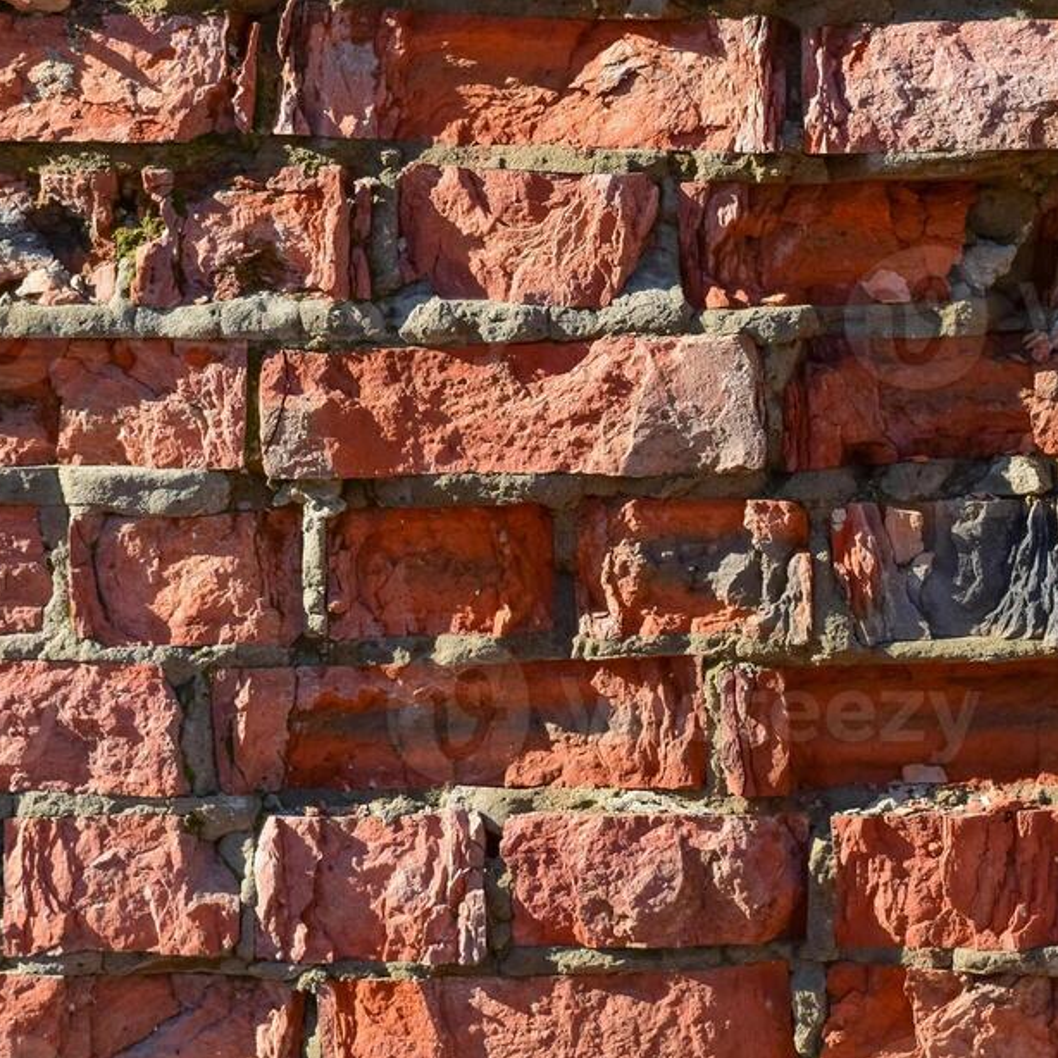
the red brick at [533, 78] distance from viewpoint:
5.3 ft
pixel [1010, 135] distance to camera:
5.2 ft
pixel [1008, 564] z-depth:
5.2 ft
dist pixel [1026, 831] to pixel [581, 52]:
1.5 ft
pixel [1026, 831] camera distance:
5.2 ft
direct distance the red brick at [533, 78]–pixel [1010, 135]:
0.8 ft
